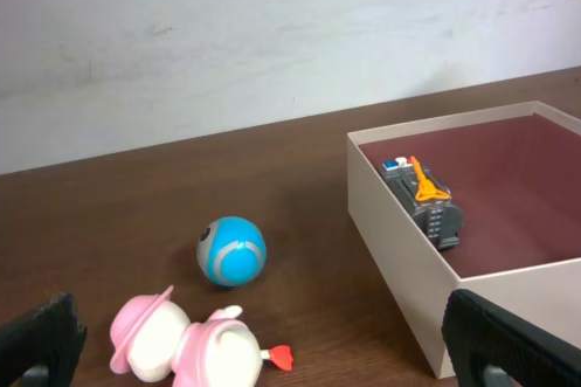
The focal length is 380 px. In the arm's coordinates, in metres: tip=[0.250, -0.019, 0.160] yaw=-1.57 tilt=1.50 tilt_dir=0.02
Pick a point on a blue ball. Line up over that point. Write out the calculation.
Blue ball: at (233, 254)
Spot straight below the gripper: below the image
Error right in the image ≈ -0.043 m
Error up in the image ≈ 0.165 m
Image right, in the arm's axes = (cos(yaw), sin(yaw)) = (cos(-1.57), sin(-1.57)) = (0.001, -1.000)
Image up, in the arm's axes = (-sin(yaw), cos(yaw)) = (1.000, 0.001)
Move = error right · image right + error up · image up = -0.043 · (0.001, -1.000) + 0.165 · (1.000, 0.001) = (0.165, 0.043) m
Target = tip + move = (0.250, -0.019) + (0.165, 0.043) = (0.415, 0.024) m
Length of the move = √(0.165² + 0.043²) = 0.171 m
Lined up before the move (within 0.02 m)? 0.171 ≥ 0.02, so no
